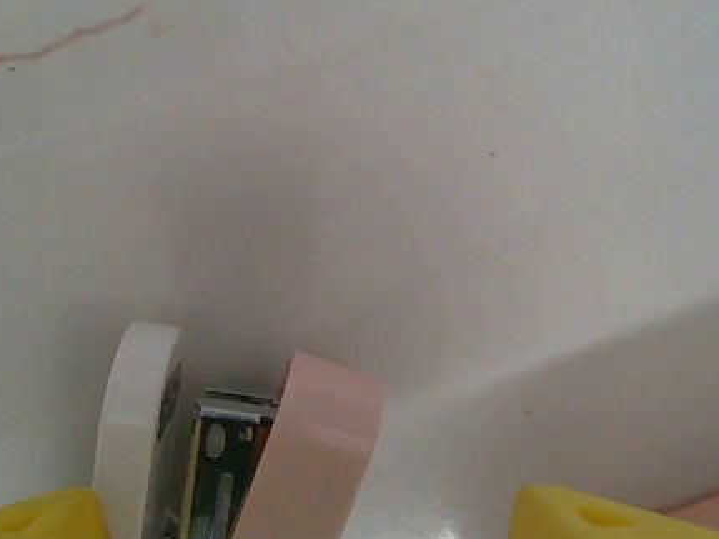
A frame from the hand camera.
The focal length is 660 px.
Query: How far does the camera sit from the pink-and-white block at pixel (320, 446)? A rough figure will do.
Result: About 9 centimeters.
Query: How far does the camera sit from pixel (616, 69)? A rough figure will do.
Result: About 13 centimeters.
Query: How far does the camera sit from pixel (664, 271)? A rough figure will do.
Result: About 13 centimeters.
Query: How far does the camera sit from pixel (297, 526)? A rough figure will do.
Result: About 10 centimeters.
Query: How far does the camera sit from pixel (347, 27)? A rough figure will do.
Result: About 12 centimeters.
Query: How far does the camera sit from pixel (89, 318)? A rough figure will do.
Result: About 11 centimeters.
